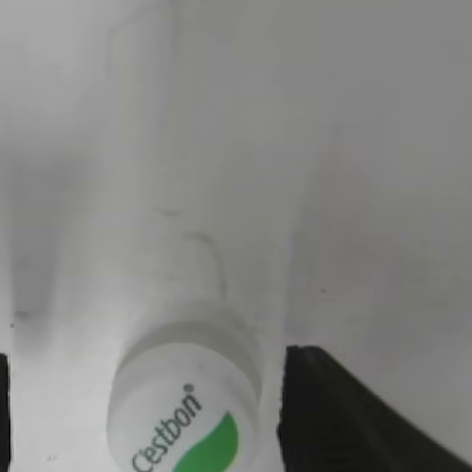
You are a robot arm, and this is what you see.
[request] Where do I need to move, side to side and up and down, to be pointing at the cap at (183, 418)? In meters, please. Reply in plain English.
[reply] The end effector points straight at the cap at (183, 418) after shifting 0.007 meters to the right and 0.003 meters down.
